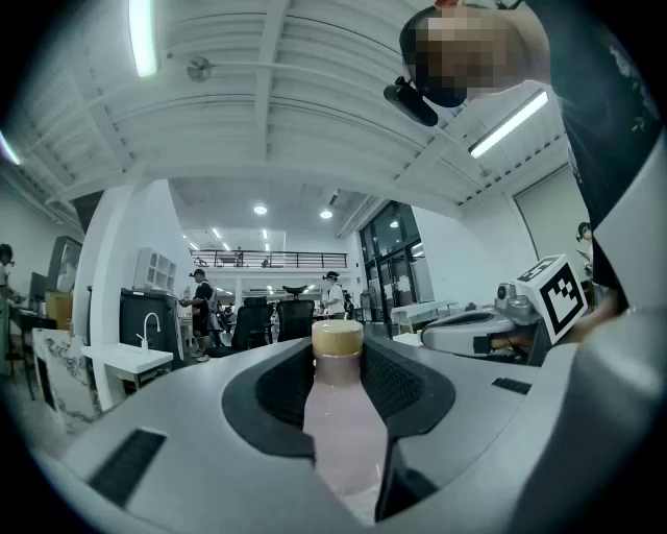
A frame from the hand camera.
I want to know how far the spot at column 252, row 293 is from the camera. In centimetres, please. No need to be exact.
It's 782 centimetres away.
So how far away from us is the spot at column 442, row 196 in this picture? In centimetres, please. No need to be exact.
Roughly 270 centimetres from the viewpoint.
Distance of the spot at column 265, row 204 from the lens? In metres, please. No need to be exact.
Estimated at 6.85 metres.
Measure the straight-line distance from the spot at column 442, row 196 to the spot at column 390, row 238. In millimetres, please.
Roughly 3709 millimetres in a straight line.
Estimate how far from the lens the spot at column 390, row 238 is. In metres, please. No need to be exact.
6.39 metres, roughly.
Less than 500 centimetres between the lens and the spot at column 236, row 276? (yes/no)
No.
